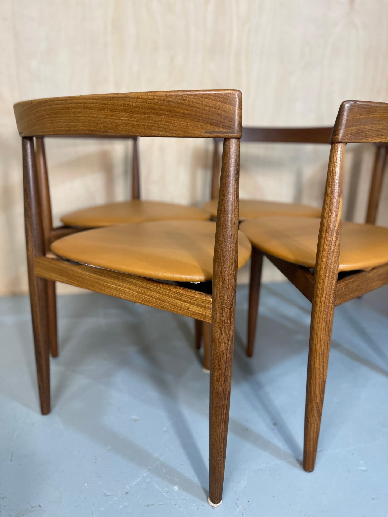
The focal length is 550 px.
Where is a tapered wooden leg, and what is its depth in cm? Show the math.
Pixel: (224, 314)
Edge pixels: (216, 505), (232, 141)
Size in the image = √((232 − 216)² + (505 − 141)²) = 364 px
Actual size ≈ 66.0 cm
Distance = focal length × actual size ÷ size in the image = 550 × 66.0 ÷ 364 = 99.7 cm
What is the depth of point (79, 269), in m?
1.162
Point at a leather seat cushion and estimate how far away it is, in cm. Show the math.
Pixel: (150, 248)
Edge pixels: (51, 247), (250, 252)
Size in the image = √((250 − 51)² + (252 − 247)²) = 199 px
Actual size ≈ 41.2 cm
Distance = focal length × actual size ÷ size in the image = 550 × 41.2 ÷ 199 = 113.9 cm
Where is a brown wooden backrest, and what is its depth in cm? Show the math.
Pixel: (134, 114)
Edge pixels: (16, 118), (240, 113)
Size in the image = √((240 − 16)² + (118 − 113)²) = 224 px
Actual size ≈ 37.7 cm
Distance = focal length × actual size ÷ size in the image = 550 × 37.7 ÷ 224 = 92.6 cm
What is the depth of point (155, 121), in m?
0.919
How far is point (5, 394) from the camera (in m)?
1.432
